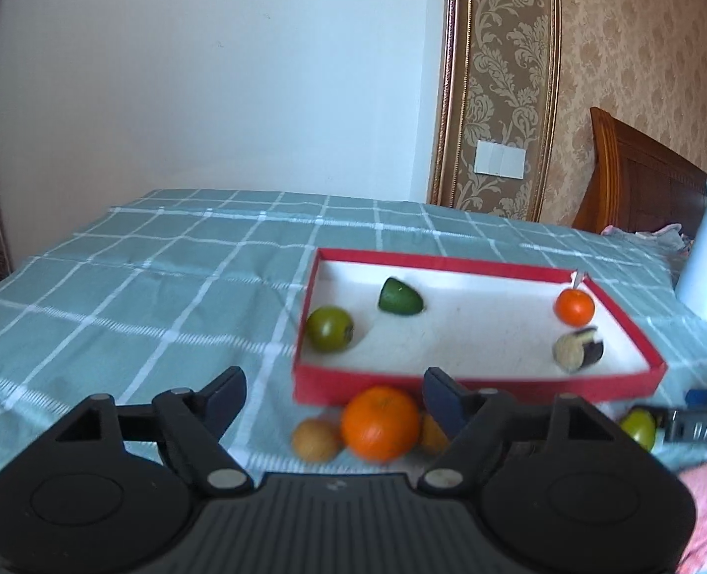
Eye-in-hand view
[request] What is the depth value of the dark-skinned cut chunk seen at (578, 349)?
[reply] 0.262 meters.
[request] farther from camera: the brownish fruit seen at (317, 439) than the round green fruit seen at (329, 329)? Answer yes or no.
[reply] No.
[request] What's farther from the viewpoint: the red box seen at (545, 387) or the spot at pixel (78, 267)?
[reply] The spot at pixel (78, 267).
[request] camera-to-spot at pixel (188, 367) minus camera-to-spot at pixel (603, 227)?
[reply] -0.761 meters.
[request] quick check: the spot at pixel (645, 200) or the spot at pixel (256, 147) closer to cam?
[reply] The spot at pixel (256, 147).
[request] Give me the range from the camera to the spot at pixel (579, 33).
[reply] 0.840 meters.
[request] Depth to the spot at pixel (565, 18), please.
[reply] 0.807 meters.
